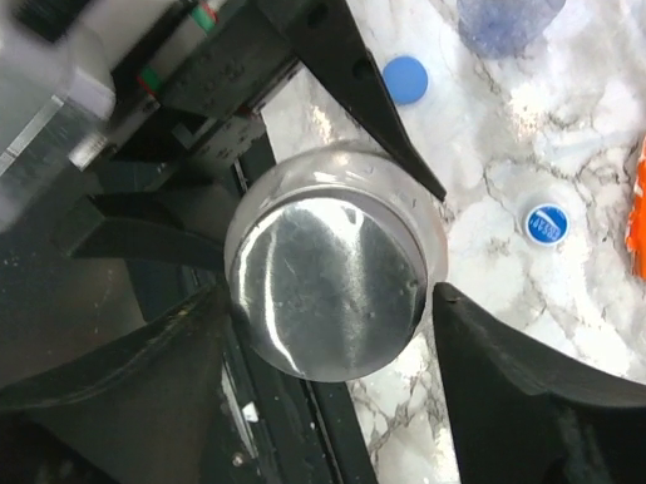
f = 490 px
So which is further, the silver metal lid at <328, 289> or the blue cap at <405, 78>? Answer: the blue cap
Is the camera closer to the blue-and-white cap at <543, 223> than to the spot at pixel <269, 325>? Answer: no
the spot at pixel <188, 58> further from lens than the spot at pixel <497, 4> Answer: no
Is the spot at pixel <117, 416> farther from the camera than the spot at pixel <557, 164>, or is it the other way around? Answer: the spot at pixel <557, 164>
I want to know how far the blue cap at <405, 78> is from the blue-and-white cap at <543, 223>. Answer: 5.4 in
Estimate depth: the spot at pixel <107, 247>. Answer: 6.4 in
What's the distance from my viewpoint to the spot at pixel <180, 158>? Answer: 7.7 in
